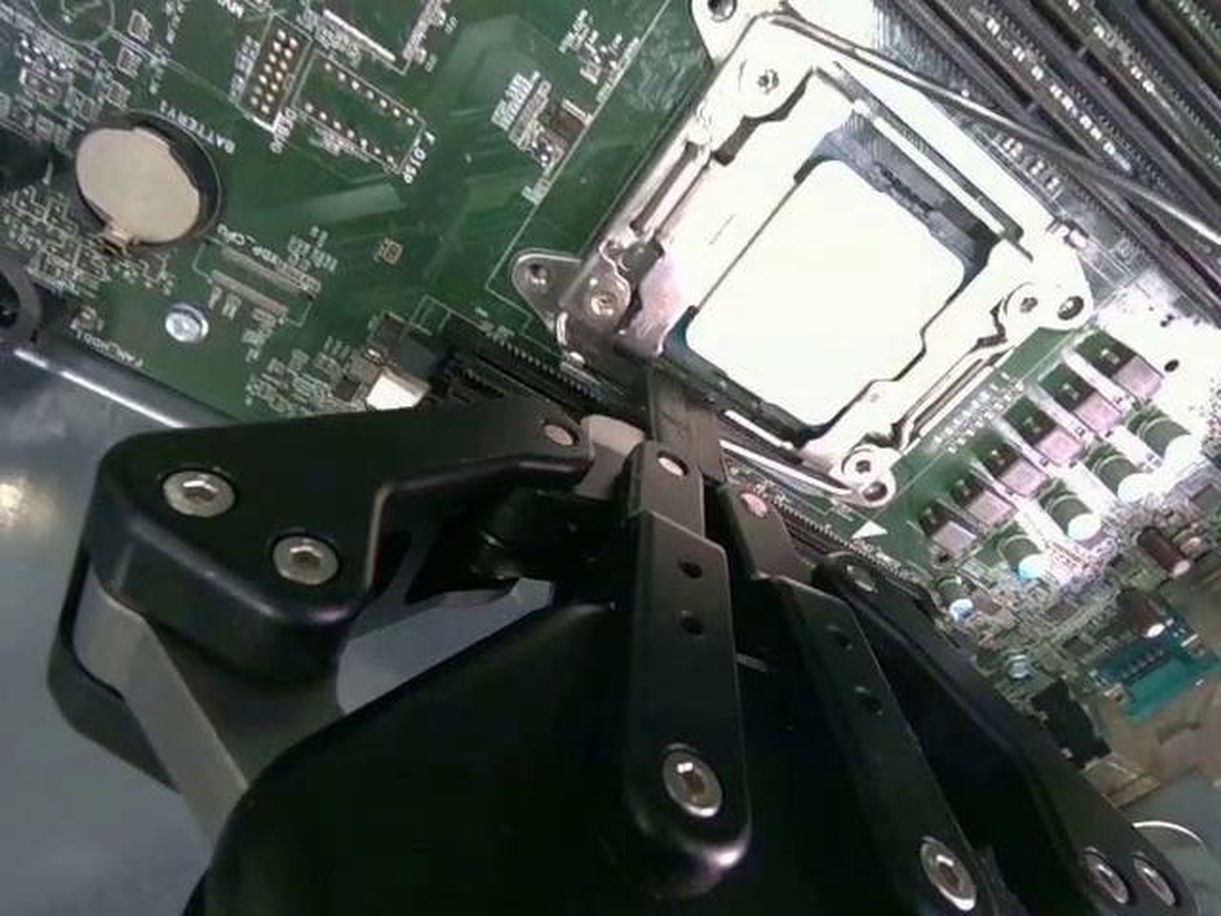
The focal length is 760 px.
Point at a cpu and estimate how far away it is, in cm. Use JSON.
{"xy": [825, 287], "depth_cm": 14.4}
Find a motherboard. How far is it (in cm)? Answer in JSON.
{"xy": [384, 229], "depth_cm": 14.2}
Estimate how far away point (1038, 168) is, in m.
0.140
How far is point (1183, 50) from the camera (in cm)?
13.0
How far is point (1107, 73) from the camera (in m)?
0.131
